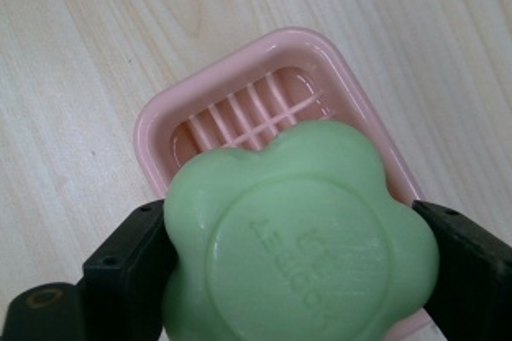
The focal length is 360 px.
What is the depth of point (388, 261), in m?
0.072
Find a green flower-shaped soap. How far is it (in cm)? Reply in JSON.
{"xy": [307, 253], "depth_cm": 7.0}
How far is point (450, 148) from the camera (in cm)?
16.2
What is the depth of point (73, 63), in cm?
16.4
